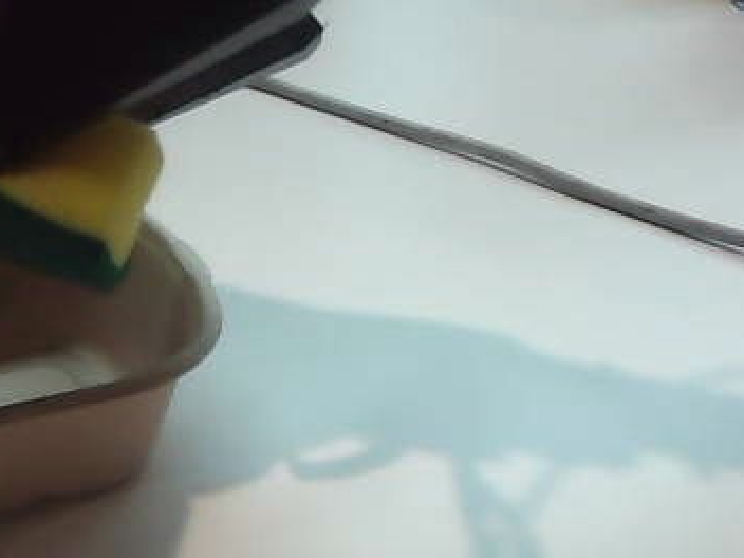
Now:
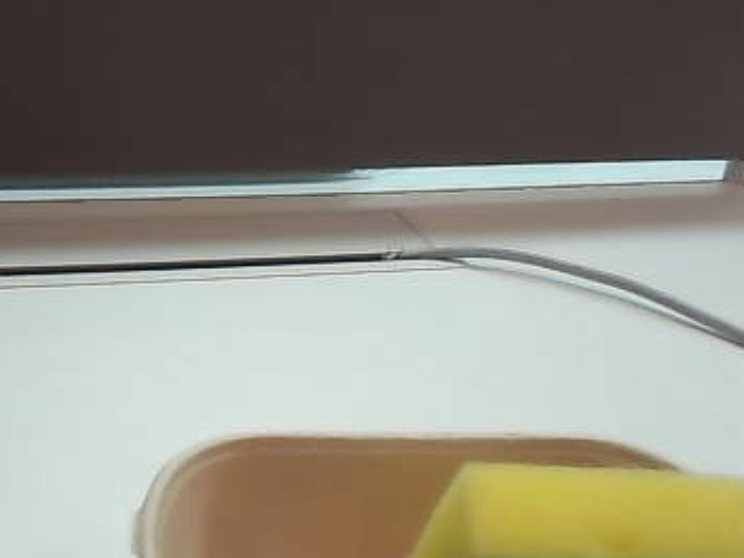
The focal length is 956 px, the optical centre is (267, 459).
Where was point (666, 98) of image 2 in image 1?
out of view
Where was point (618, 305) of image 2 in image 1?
hidden
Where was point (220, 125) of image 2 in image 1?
out of view
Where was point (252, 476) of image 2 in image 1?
out of view
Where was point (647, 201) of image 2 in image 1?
out of view
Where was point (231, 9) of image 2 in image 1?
out of view
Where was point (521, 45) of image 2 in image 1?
out of view
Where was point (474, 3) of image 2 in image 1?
out of view
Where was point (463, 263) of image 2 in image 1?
out of view
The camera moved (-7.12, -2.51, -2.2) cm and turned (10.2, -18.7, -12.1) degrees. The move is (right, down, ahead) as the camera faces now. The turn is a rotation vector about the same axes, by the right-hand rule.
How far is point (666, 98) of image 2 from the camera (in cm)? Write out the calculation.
Match in image 1: out of view, so can't triangulate
Depth ~ 68.2 cm
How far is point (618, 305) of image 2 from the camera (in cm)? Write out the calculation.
Match in image 1: hidden, so can't triangulate
Depth ~ 55.5 cm
